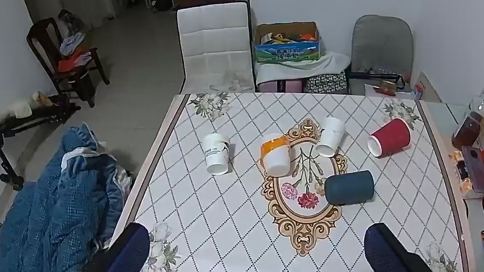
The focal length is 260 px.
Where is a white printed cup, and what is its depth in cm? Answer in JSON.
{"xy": [217, 152], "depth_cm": 65.2}
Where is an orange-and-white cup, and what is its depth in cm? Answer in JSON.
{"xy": [276, 153], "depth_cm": 63.0}
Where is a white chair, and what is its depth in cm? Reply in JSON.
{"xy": [216, 45], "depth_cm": 139.8}
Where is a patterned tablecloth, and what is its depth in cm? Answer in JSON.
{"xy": [236, 242], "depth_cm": 55.0}
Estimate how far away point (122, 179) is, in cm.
111.4
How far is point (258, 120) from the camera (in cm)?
80.3
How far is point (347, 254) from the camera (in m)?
0.513
